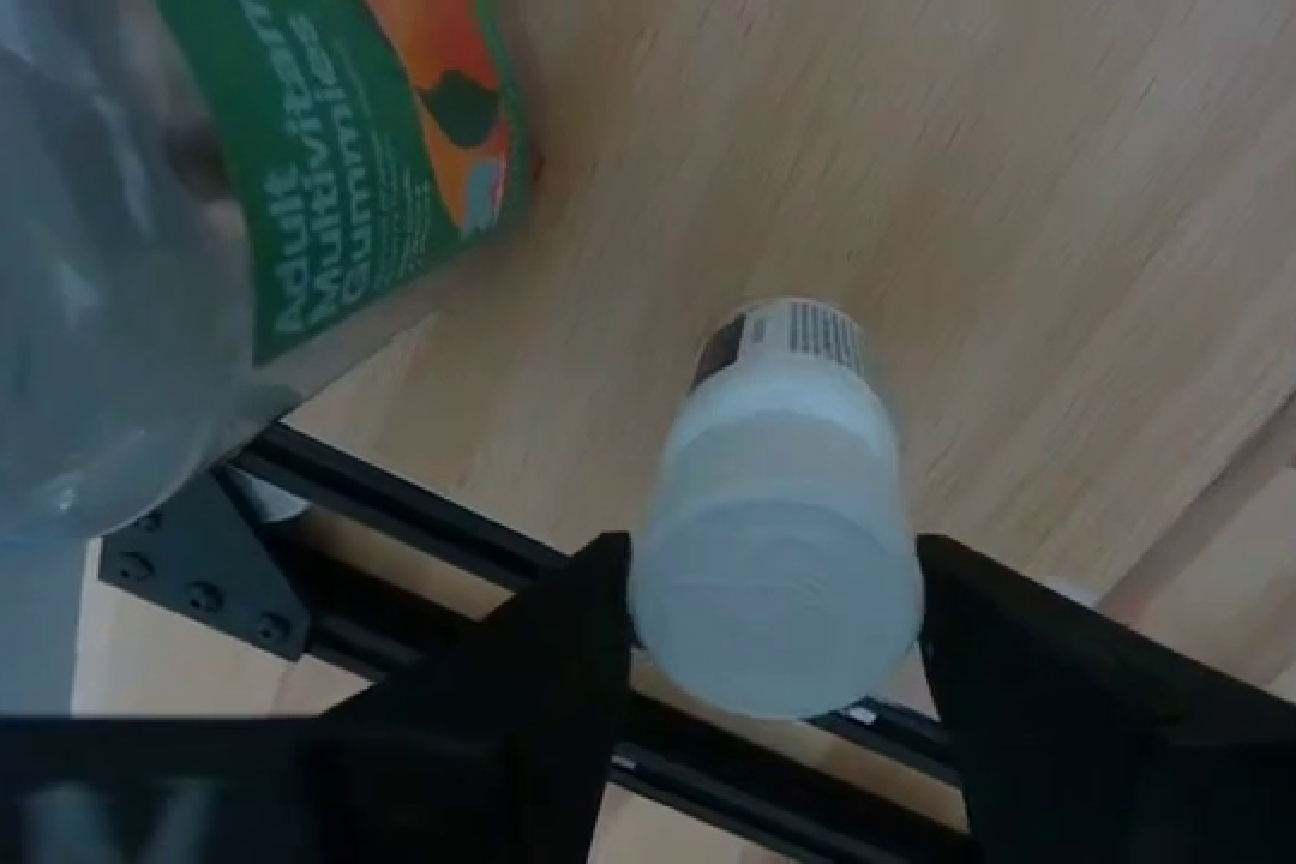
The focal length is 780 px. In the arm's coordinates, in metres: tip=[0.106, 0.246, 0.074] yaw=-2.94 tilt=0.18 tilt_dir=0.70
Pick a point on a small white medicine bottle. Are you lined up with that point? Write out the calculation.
Small white medicine bottle: at (771, 541)
Going straight down, the gripper lands at: (790, 574)
Gap right in the image ~ -0.002 m
Gap up in the image ~ 0.017 m
Image right, in the arm's axes = (cos(yaw), sin(yaw)) = (cos(-2.94), sin(-2.94)) = (-0.980, -0.200)
Image up, in the arm's axes = (-sin(yaw), cos(yaw)) = (0.200, -0.980)
Move = gap right * image right + gap up * image up = -0.002 * (-0.980, -0.200) + 0.017 * (0.200, -0.980) = (0.005, -0.016) m
New position = tip + move = (0.106, 0.246) + (0.005, -0.016) = (0.111, 0.230) m
Length of the move = sqrt(0.005**2 + (-0.016)**2) = 0.017 m
Lined up (within 0.02 m)? 0.017 < 0.02, so yes
